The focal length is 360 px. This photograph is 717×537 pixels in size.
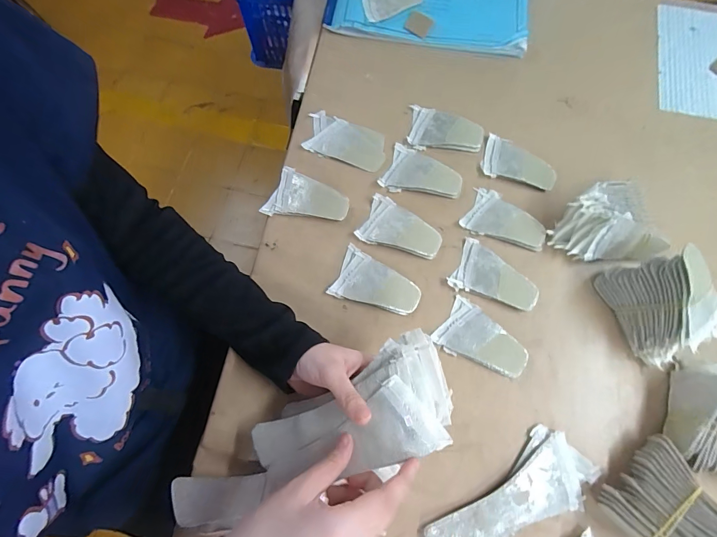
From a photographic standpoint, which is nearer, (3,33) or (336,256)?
(3,33)

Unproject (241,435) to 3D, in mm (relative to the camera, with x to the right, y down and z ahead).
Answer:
(-120, 170, 370)

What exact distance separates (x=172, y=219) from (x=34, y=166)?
0.15 m

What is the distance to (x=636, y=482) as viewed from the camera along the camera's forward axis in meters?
0.34

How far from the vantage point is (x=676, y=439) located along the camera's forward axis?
343mm

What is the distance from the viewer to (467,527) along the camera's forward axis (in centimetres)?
34.1

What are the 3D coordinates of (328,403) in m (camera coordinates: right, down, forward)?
(-0.027, 0.120, 0.323)

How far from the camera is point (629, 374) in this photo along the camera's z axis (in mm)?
388

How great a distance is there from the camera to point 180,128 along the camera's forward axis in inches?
51.73

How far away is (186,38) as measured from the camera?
1.52 metres

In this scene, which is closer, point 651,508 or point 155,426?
point 651,508

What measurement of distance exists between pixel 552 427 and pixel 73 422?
17.69 inches

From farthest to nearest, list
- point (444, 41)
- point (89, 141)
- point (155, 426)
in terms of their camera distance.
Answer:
point (444, 41), point (155, 426), point (89, 141)

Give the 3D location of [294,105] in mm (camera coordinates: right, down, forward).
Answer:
(-92, -234, 519)

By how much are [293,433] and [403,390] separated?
4.35 inches

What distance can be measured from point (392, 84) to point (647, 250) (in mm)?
376

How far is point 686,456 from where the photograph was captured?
1.103 feet

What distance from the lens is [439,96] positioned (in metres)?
0.49

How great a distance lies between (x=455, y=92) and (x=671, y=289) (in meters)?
0.34

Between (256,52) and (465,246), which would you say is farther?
(256,52)

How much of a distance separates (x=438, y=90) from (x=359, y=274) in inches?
11.09

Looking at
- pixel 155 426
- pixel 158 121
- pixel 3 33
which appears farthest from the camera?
pixel 158 121

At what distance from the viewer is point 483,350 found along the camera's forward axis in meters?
0.39
